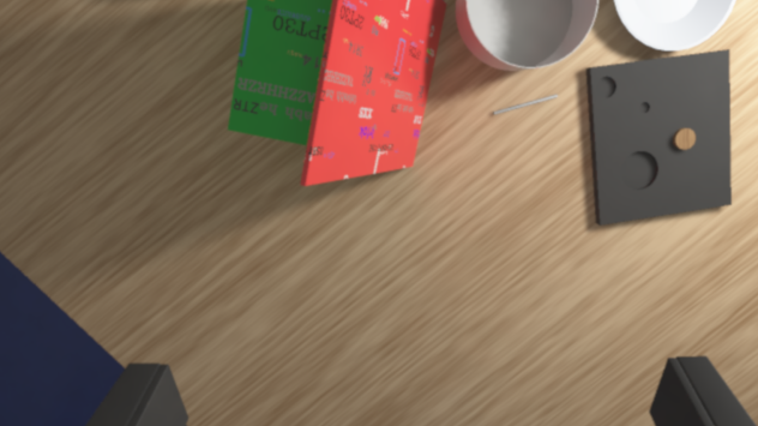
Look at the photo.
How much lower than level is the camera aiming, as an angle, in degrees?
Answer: Approximately 77 degrees.
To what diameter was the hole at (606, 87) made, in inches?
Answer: Approximately 0.9 in.
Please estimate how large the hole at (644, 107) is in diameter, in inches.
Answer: Approximately 0.5 in.
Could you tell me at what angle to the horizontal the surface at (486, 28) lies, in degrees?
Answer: Approximately 0 degrees.
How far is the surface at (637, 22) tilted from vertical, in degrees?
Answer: Approximately 56 degrees.
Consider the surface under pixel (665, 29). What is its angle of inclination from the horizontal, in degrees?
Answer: Approximately 31 degrees.
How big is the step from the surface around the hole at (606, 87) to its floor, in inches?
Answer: Approximately 0.2 in.
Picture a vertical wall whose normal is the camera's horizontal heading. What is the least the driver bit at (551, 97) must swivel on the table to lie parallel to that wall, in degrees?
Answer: Approximately 16 degrees.
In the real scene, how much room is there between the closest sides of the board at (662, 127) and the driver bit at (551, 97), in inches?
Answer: Approximately 1.4 in.
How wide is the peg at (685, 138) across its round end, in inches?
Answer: Approximately 0.9 in.
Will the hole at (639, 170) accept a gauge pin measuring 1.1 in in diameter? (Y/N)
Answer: Y.
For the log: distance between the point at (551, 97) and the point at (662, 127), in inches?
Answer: Approximately 5.3 in.
